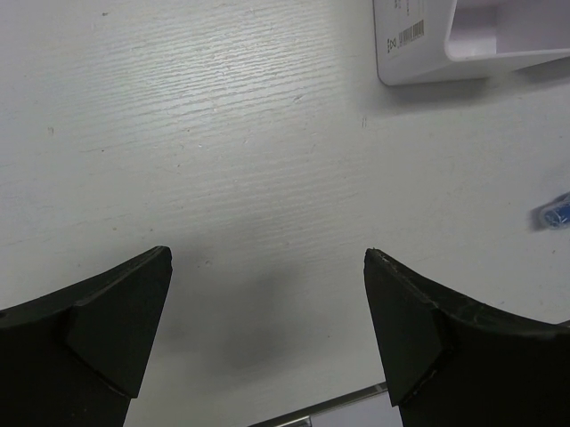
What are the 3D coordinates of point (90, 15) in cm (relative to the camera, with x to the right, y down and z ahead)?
(-10.8, -11.6, 20.0)

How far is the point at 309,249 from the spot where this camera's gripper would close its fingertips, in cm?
10.2

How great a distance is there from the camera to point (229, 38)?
215 mm

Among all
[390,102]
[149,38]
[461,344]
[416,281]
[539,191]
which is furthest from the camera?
[539,191]

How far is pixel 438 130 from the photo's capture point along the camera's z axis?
250 millimetres

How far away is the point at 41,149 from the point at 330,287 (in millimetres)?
208

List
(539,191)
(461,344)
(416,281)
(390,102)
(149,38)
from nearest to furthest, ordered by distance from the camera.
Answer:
1. (461,344)
2. (416,281)
3. (149,38)
4. (390,102)
5. (539,191)

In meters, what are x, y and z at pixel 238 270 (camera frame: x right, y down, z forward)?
(-0.027, 0.037, 0.241)

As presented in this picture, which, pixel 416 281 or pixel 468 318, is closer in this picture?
pixel 468 318

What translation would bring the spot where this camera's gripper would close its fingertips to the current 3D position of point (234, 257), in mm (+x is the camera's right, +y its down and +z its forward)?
(-24, 11, 89)

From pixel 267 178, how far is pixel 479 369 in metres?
0.184

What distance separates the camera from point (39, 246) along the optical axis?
0.215m

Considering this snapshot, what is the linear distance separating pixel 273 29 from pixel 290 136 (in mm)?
67

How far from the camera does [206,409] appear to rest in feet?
0.833

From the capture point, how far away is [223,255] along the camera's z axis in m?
0.237

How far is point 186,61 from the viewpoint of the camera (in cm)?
21.3

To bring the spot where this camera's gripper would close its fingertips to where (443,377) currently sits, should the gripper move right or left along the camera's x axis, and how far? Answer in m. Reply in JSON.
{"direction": "right", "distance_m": 0.042}

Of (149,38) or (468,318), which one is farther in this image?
(149,38)

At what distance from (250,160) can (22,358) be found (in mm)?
179

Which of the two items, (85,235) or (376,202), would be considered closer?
(85,235)

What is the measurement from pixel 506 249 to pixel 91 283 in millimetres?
297

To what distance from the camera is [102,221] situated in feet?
0.719

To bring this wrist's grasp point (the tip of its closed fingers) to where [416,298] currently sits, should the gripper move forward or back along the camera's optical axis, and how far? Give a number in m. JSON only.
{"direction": "back", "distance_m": 0.057}

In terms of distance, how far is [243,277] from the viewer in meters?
0.242

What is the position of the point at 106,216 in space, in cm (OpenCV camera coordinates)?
(-10.8, 0.0, 21.9)

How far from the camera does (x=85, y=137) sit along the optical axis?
20.9 centimetres

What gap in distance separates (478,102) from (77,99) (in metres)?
0.270
